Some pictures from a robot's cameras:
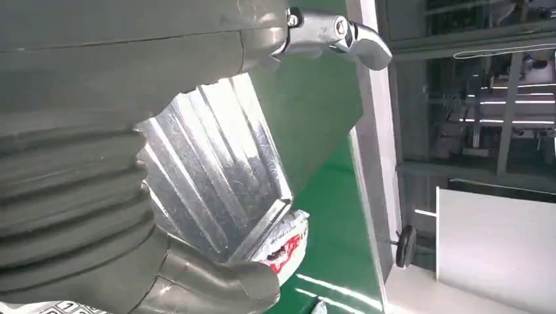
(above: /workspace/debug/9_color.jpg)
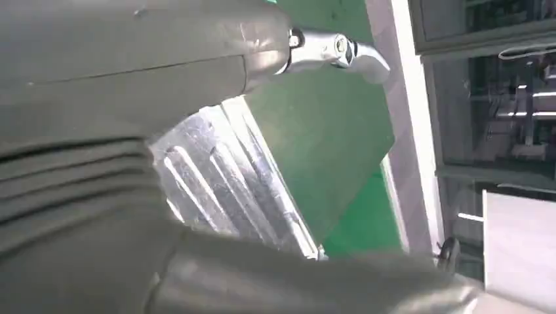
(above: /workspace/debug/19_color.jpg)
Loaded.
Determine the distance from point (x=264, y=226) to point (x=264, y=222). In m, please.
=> 0.006 m.
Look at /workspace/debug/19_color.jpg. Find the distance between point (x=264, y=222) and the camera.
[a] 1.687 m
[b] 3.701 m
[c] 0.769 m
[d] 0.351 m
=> d
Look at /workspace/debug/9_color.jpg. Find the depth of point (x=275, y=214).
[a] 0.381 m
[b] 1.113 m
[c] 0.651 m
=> a
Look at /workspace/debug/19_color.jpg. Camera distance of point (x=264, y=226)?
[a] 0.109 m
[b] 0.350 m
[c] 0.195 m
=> b
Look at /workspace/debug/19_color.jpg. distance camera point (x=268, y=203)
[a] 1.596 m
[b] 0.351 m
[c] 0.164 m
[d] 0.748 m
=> b
